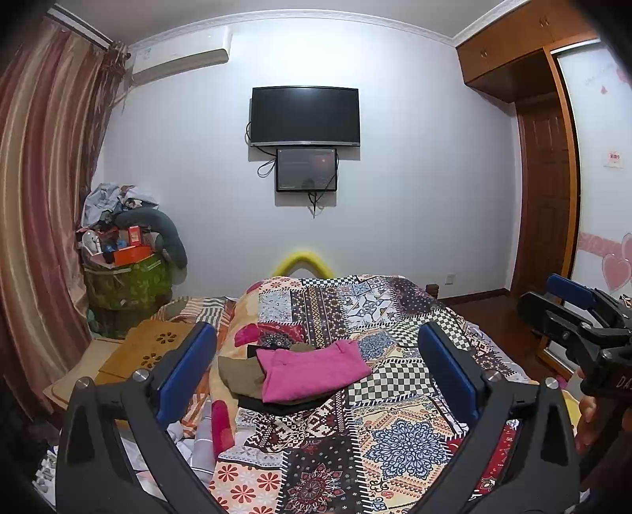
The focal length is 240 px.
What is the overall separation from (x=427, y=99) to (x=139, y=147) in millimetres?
2302

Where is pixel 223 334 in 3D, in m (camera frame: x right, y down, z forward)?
(-0.367, 0.312, 0.868)

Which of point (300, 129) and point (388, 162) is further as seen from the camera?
point (388, 162)

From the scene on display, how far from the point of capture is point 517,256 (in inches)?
71.96

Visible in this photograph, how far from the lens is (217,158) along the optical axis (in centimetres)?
148.5

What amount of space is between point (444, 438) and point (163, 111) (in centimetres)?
223.0

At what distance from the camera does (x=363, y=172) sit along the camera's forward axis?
63.51 inches

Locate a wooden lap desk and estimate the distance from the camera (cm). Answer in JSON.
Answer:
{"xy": [145, 352], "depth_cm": 59.9}

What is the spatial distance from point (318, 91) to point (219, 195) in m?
0.983

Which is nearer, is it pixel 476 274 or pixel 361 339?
pixel 361 339

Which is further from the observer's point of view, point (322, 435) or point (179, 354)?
point (322, 435)

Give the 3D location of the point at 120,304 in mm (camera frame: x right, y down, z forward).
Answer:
(-1270, 323, 1163)

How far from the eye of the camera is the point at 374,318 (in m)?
0.787

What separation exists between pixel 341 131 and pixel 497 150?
1.568 meters

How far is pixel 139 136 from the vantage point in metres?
1.353

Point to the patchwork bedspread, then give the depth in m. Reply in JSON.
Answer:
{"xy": [394, 431], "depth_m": 0.312}

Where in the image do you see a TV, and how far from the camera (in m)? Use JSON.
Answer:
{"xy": [304, 115], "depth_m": 1.410}

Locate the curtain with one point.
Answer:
(36, 221)

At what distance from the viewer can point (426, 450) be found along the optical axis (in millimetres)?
252

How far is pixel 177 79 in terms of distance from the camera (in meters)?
1.285

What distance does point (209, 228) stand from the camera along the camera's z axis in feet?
5.207
